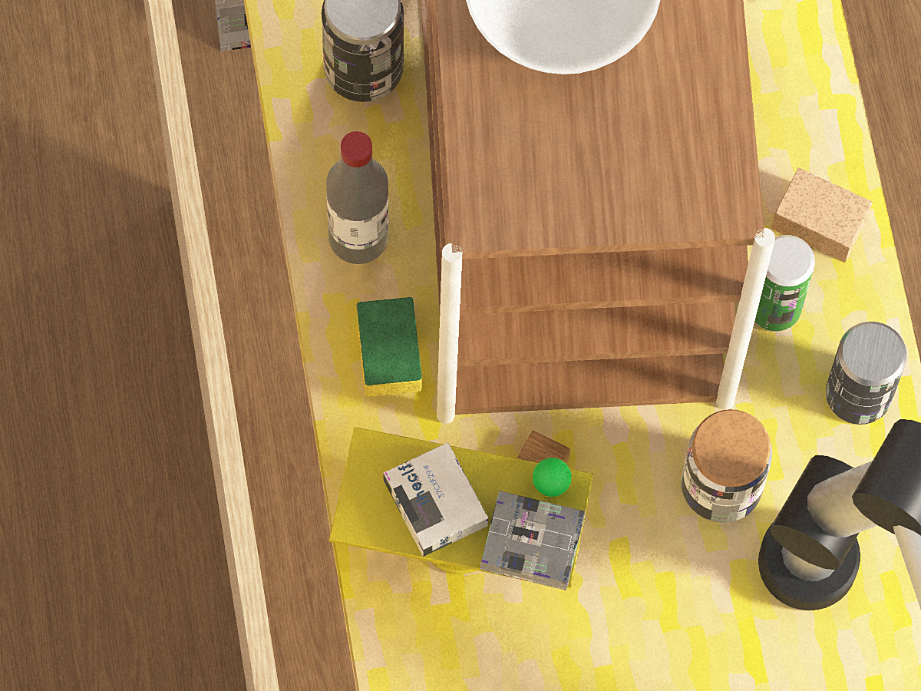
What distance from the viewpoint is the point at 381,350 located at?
3.820 meters

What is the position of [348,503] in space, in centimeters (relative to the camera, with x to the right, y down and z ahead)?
(-10.6, 15.0, 371.3)

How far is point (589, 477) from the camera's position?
12.222 ft

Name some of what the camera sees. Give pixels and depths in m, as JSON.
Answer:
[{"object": "bottle", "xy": [358, 202], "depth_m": 3.753}]

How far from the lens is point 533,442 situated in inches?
149.72

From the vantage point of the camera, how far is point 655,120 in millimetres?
3476

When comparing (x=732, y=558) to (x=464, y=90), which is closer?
(x=464, y=90)

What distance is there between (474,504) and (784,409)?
35.7 centimetres

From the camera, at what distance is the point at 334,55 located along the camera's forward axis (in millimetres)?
3869

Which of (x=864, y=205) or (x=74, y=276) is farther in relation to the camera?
(x=74, y=276)

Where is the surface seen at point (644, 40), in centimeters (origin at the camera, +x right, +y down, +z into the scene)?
(16.4, -27.3, 350.2)

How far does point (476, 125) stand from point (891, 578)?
0.665 meters

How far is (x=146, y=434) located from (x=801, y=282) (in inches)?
49.23

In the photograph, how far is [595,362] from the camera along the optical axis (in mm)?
3844

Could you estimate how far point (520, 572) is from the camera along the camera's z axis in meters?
3.667

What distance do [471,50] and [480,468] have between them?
0.445m

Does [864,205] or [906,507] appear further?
[864,205]

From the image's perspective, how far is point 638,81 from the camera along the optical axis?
3.488 m
